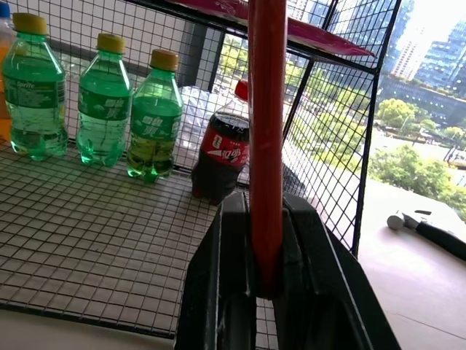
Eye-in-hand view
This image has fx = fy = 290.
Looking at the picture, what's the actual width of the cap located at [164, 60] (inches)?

1 inch or so.

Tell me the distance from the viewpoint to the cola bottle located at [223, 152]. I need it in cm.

About 32 centimeters from the camera.

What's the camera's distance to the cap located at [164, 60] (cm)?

I'd say 30 centimeters.

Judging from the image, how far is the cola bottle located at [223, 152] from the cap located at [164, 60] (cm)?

Close to 12 centimeters.

